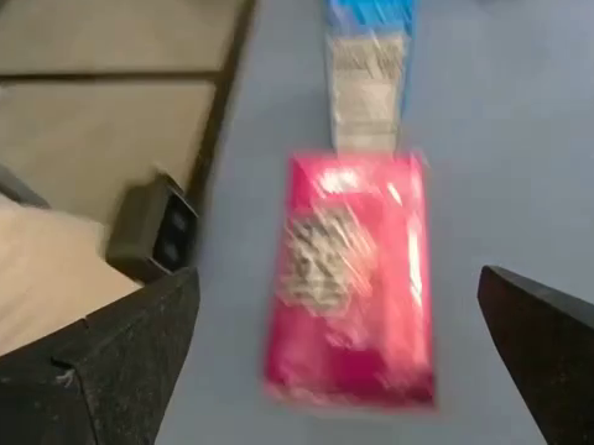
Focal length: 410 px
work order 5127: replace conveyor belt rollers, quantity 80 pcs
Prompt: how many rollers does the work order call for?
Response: it calls for 80 pcs.

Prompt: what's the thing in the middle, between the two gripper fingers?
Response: a shiny pink packet

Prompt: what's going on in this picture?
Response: a blurry view from a gripper shows a shiny pink packet on a grey surface, with a blue and white item behind it and a dark boxy object off to the left.

Prompt: Tell me the horizontal and vertical moves to align the end effector with the point at pixel 353,278.
Response: Right 0.1 cm, then up 0.5 cm.

